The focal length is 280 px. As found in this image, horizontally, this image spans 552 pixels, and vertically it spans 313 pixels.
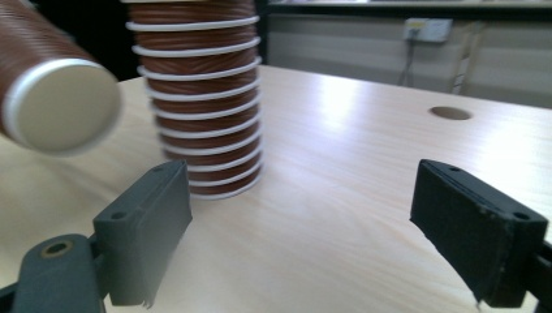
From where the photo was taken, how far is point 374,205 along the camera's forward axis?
0.217m

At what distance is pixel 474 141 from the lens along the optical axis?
0.303 metres

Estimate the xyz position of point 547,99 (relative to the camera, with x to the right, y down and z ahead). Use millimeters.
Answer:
(1034, -214, 1070)

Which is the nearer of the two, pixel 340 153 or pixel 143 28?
pixel 143 28

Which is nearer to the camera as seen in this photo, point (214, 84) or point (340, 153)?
point (214, 84)

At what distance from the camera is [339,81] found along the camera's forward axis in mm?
515

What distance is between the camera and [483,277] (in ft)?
0.231

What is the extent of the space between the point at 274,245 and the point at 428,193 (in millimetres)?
116

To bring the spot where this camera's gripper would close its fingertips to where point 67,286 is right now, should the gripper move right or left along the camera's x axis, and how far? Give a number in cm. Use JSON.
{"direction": "left", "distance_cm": 4.6}

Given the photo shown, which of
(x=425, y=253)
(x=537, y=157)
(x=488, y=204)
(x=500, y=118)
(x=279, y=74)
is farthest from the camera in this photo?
(x=279, y=74)

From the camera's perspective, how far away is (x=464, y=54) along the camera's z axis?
118.4 cm

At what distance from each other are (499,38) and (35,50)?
142.7cm

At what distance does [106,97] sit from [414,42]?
1.403m

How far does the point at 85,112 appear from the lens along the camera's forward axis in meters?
0.174

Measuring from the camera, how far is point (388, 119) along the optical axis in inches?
14.26

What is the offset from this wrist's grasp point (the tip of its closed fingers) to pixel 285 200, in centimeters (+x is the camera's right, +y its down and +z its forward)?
(-0.1, 2.9, 11.3)

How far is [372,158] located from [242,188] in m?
0.133

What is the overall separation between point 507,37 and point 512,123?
1.031 m

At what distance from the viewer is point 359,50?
1.433 meters

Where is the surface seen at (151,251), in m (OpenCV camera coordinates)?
(-0.032, 0.024, 0.072)

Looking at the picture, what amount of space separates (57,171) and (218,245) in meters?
0.198

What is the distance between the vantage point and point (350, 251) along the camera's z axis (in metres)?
0.179

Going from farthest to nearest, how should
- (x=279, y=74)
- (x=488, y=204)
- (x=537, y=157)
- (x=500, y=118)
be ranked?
(x=279, y=74), (x=500, y=118), (x=537, y=157), (x=488, y=204)

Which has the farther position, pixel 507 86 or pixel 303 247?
pixel 507 86

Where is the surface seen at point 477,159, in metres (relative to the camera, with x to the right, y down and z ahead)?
(0.194, 0.004, 0.271)

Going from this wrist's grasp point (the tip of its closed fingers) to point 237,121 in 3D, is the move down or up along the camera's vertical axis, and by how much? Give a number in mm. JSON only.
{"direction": "up", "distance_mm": 31}

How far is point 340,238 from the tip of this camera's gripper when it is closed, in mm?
97
